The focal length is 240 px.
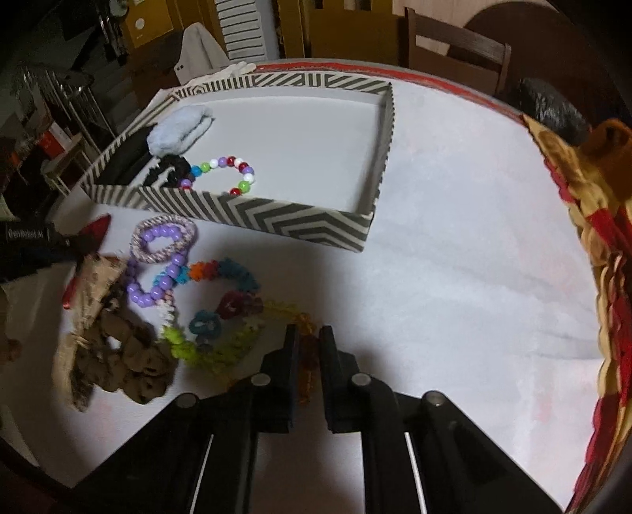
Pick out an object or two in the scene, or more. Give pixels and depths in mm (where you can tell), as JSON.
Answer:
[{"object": "orange bead bracelet", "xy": [306, 326]}, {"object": "braided band", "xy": [164, 239]}, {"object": "beige bow", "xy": [119, 344]}, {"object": "multicolour bead bracelet", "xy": [225, 176]}, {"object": "box", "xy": [277, 220], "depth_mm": 144}, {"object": "purple bead bracelet", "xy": [158, 277]}]

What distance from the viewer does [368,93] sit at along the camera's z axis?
0.746 feet

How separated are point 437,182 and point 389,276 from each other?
0.350 feet

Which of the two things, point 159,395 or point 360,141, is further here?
point 360,141

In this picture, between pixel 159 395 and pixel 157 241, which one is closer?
pixel 159 395

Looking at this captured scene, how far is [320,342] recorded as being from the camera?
107 millimetres

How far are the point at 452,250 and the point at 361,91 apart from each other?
0.726ft

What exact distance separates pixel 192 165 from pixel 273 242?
0.138 m

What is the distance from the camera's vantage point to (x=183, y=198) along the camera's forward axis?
148mm

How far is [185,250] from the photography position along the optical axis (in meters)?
0.158

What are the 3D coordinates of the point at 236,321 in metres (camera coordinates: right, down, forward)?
(-0.040, 0.029, 0.135)

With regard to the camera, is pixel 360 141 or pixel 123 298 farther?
pixel 360 141

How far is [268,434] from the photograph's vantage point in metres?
0.106

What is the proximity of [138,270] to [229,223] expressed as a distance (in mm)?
86

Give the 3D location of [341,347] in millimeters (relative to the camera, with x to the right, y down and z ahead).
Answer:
(19, 41, 125)

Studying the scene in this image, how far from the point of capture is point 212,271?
0.149 meters

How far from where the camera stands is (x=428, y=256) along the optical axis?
0.146m

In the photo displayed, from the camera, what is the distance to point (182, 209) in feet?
0.541
